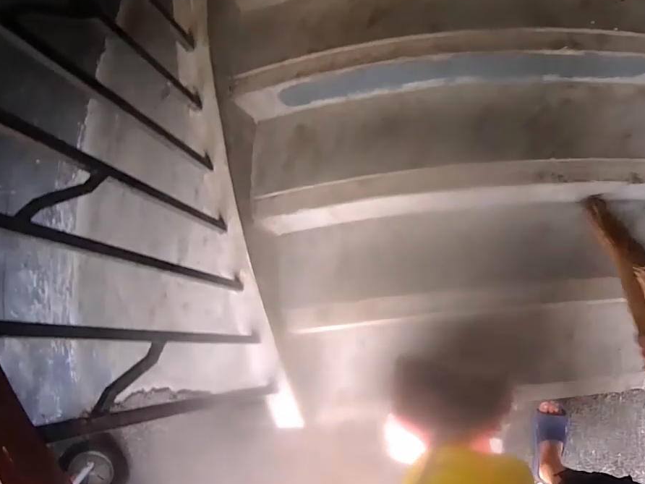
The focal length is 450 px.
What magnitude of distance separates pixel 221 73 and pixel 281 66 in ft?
0.50

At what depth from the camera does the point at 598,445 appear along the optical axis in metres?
1.00

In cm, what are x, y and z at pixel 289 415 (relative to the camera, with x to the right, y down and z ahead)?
(-11.7, 50.0, 126.3)

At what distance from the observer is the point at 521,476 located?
602mm

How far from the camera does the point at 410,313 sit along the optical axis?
1127 millimetres

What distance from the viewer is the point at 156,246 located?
1.69 metres

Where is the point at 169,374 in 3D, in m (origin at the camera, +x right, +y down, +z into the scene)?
(-0.634, 0.466, 1.652)

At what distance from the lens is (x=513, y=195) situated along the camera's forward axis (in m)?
0.96

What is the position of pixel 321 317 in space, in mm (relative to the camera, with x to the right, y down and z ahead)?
(-3, 203, 1218)

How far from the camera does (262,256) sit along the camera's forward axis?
1206 millimetres

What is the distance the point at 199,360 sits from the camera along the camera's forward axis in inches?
62.07

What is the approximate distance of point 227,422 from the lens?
1.35 meters

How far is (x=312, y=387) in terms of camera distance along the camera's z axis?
1254mm
